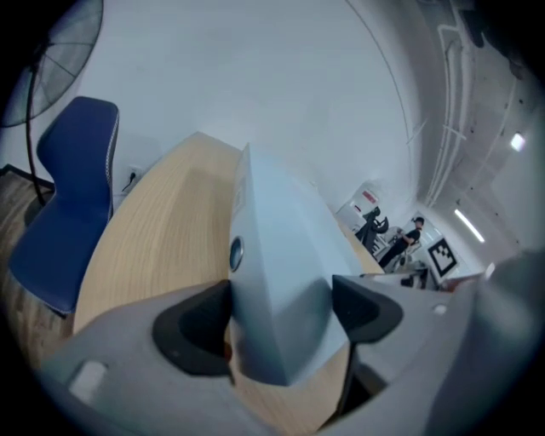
Is it the case that the spot at (192,267) lies farther from the camera than the spot at (347,127)?

No

Work out which of the spot at (351,163) and the spot at (201,273) is closer to the camera.

spot at (201,273)

Distance of the spot at (238,143) from camera < 30 cm?

No

For this image, determine the depth of the spot at (189,117). [cm] Digits only.

50.7

how far away is the spot at (217,102) from the camera in this shot
[cm] Digits only.

51.3

